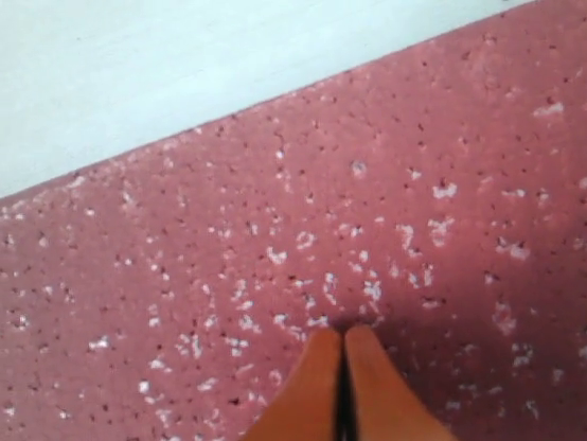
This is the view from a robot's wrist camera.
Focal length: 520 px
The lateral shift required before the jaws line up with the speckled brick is 3 cm to the right.
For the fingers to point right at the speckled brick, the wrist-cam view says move up.
